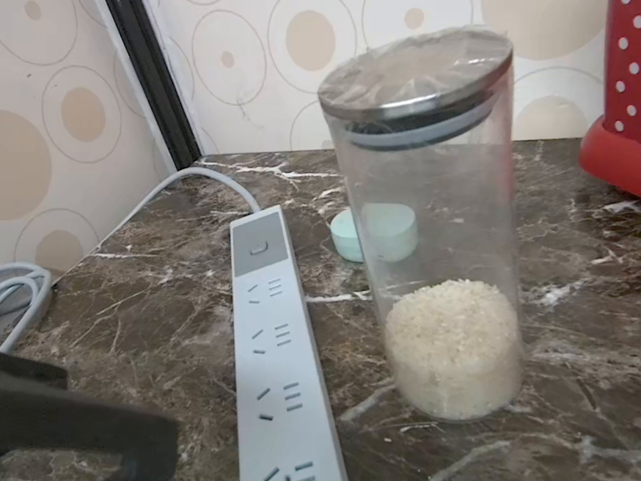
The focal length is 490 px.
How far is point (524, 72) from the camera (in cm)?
44.7
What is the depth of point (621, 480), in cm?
19.4
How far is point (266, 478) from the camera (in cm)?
20.7
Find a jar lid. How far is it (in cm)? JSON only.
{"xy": [419, 76], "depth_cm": 16.6}
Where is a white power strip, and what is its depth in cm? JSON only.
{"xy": [281, 397], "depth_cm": 23.9}
